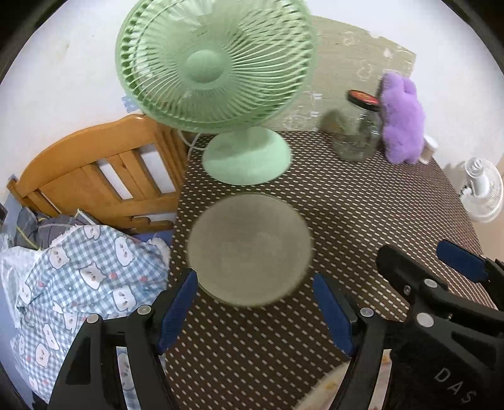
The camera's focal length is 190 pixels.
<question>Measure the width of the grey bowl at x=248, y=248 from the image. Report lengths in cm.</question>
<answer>around 11.8 cm</answer>
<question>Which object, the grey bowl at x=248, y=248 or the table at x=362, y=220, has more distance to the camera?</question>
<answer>the table</answer>
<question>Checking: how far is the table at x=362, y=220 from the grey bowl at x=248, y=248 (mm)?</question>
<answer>around 193 mm</answer>
